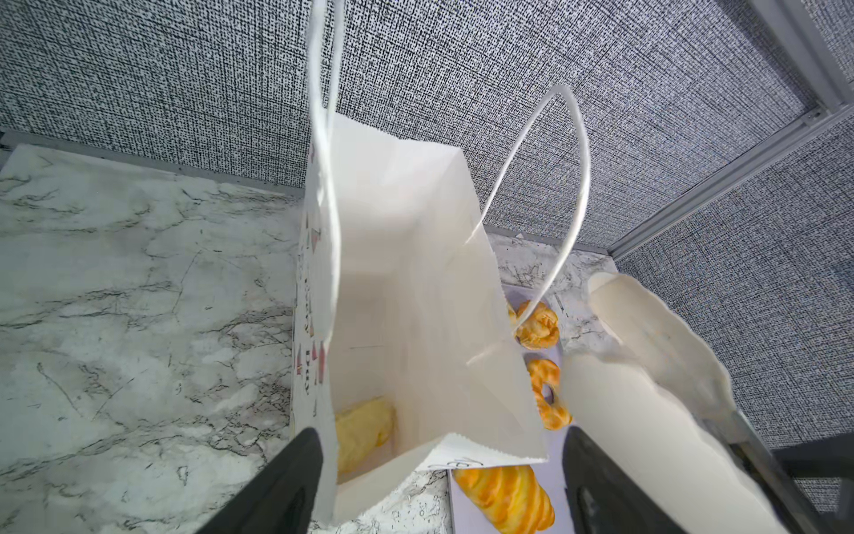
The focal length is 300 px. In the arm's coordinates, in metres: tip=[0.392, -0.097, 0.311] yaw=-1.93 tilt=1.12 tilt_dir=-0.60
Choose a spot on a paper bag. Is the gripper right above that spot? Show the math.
Paper bag: pixel (404, 195)
Going straight down, the gripper lands at: (309, 480)
Gap right in the picture ≈ 0.010 m
Gap up in the picture ≈ 0.203 m
Picture right, in the arm's axes = (cos(yaw), sin(yaw)) = (cos(-1.93), sin(-1.93)) = (-0.352, -0.936)
Picture up, in the arm's axes = (-sin(yaw), cos(yaw)) = (0.936, -0.352)
Move = gap right × picture right + gap up × picture up = 0.010 × (-0.352, -0.936) + 0.203 × (0.936, -0.352) = (0.186, -0.081) m
Goal = tip + move = (0.392, -0.097) + (0.186, -0.081) = (0.578, -0.178) m
Length of the move = √(0.186² + (-0.081)²) = 0.203 m
Lined up (within 0.02 m)? 0.203 ≥ 0.02, so no
